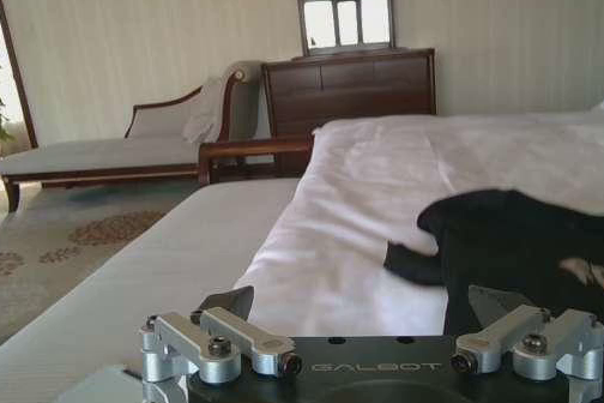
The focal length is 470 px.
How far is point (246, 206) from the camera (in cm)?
144.1
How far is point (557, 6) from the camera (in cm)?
336.9
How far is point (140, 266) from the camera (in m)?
1.05
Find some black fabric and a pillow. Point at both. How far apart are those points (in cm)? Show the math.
Black fabric: pixel (503, 240), depth ≈ 52.9 cm
Pillow: pixel (205, 121), depth ≈ 318.3 cm
Gap in the image plane ≈ 118.0 cm
Depth gap = 318.3 − 52.9 = 265.4 cm
Total distance = √(gap in the image plane² + depth gap²) = √(118.0² + 265.4²) = 290.4 cm
